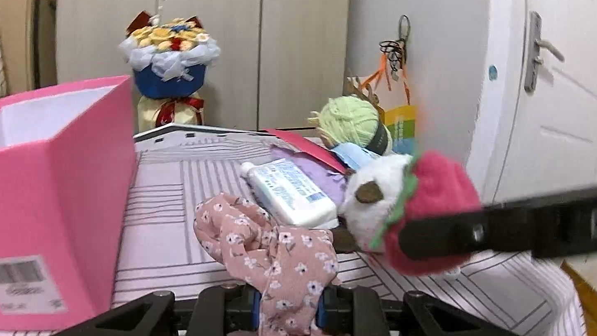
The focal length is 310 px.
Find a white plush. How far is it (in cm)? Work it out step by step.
Position in the image: (364, 220)
Edge pixels: (356, 242), (384, 156)
Size in pixels = √((384 − 356)² + (242 − 156)²) = 90 px
Actual size ≈ 7.0 cm
Depth = focal length × actual size / size in pixels = 310 × 7.0 / 90 = 24.1 cm
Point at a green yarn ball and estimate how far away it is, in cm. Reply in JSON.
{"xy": [347, 119], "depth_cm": 33.6}
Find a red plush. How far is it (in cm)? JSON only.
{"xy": [446, 190], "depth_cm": 13.2}
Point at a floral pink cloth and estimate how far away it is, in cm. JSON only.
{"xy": [290, 265], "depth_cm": 11.8}
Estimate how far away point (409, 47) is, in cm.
78.3
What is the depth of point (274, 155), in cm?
32.5
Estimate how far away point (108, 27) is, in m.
0.752
